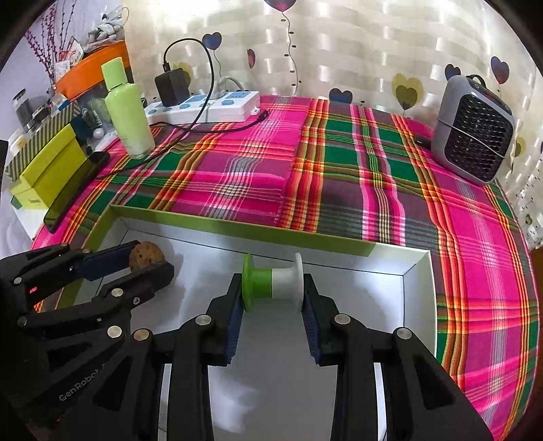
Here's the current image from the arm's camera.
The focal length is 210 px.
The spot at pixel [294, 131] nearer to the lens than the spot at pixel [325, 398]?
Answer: no
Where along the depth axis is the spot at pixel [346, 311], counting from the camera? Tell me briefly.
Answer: Depth: 11.4 centimeters.
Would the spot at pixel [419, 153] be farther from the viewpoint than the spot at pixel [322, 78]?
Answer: no
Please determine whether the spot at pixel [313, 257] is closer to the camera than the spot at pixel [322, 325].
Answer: no
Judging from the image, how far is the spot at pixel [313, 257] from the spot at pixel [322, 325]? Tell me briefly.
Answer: They're about 5.5 centimeters apart.
